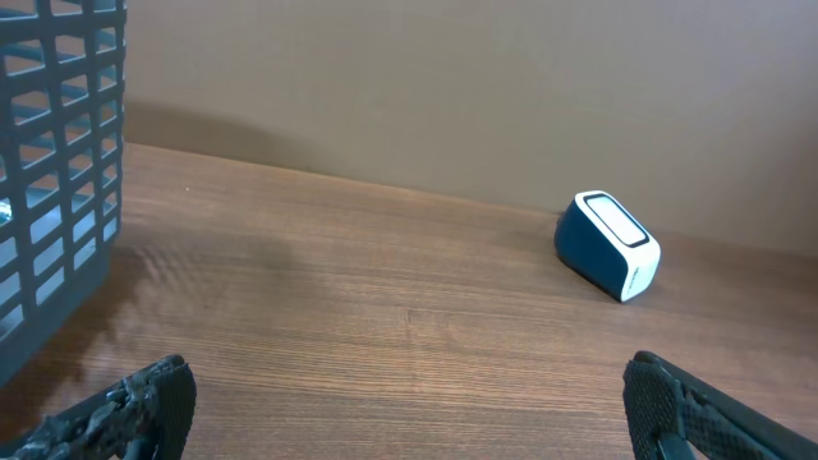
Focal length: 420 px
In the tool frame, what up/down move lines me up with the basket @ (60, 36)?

6.9 centimeters up

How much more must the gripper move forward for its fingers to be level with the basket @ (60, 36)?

15.5 centimeters

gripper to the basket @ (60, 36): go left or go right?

left

